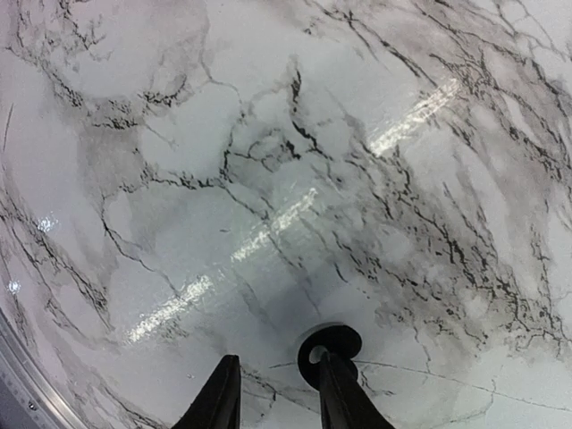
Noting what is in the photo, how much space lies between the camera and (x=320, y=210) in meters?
0.099

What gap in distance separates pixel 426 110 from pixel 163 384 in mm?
163

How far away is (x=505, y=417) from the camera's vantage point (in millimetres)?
97

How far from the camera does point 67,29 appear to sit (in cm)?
10.9

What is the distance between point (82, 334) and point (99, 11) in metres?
0.165

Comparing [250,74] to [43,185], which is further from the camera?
[43,185]

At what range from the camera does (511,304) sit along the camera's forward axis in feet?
0.295

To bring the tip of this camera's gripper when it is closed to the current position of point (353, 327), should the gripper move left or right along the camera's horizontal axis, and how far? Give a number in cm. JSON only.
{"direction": "right", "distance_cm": 2.6}

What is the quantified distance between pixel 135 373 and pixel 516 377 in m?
0.182

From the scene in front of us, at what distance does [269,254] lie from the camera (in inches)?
4.16

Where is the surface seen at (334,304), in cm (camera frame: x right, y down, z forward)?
(2.0, 3.2, 10.4)

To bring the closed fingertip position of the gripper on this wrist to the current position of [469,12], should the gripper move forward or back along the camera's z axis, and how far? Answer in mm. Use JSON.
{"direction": "back", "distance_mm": 17}

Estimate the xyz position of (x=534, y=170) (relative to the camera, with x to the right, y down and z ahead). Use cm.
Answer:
(9.0, -1.5, 8.1)

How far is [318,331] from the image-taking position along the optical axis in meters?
0.107

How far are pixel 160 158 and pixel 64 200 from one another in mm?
61

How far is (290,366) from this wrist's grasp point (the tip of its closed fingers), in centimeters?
2.1

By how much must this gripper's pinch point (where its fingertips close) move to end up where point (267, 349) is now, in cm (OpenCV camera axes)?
(-0.5, 0.2, 1.9)

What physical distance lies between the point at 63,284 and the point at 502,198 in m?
0.200

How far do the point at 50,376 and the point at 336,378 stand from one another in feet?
0.692

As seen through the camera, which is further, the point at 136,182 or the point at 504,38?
the point at 136,182

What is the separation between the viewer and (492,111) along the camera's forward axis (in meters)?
0.082

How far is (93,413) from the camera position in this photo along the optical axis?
15.3 centimetres

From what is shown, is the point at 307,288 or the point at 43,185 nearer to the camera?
the point at 307,288

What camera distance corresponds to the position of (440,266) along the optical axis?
0.094 metres

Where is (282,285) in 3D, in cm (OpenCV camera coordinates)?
(0.2, 2.6, 10.7)
